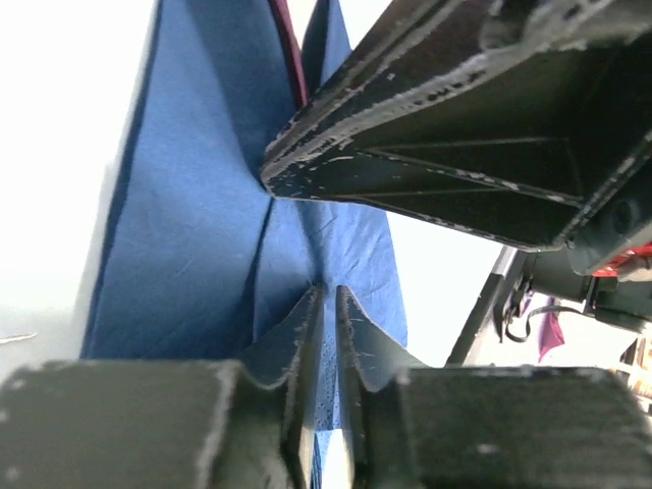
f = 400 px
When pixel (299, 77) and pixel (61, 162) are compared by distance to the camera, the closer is pixel (61, 162).
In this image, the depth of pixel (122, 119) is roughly 0.085 m.
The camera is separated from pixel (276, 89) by 0.115 m.
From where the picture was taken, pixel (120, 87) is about 0.083 m away.
